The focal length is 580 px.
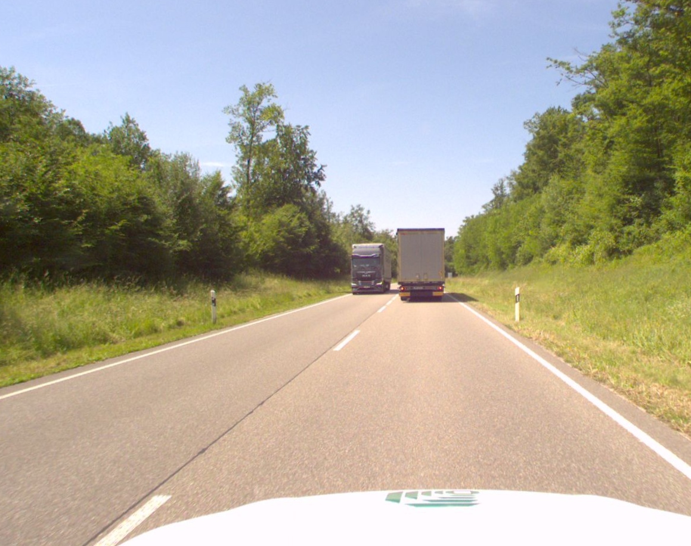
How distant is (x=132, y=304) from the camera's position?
21.4 metres

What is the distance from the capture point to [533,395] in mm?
6905

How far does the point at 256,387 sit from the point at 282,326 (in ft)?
33.2

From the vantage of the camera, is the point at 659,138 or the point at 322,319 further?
the point at 659,138

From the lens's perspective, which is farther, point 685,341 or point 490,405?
point 685,341

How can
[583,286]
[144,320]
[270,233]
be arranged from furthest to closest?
[270,233] → [583,286] → [144,320]

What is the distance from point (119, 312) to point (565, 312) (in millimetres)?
12863

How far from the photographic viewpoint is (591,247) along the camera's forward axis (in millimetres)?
31759

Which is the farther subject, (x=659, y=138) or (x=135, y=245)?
(x=659, y=138)

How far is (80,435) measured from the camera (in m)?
6.09

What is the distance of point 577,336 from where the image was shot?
12793 millimetres

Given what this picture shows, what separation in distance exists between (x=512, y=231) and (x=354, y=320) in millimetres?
40797

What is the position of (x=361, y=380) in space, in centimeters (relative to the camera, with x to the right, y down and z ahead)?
(29, 153, 839)

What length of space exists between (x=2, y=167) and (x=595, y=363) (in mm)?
19471

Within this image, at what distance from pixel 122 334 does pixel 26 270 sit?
271 inches

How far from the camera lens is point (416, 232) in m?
30.2

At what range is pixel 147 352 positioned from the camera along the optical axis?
12.9 metres

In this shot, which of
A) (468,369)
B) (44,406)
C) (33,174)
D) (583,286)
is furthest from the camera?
(583,286)

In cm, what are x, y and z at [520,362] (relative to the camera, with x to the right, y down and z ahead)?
(303, 150, 951)

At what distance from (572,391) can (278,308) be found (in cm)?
2109

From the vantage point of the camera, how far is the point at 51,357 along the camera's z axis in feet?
42.7

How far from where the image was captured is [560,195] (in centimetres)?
4534

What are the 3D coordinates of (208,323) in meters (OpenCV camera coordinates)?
(-4.02, 1.52, 18.52)
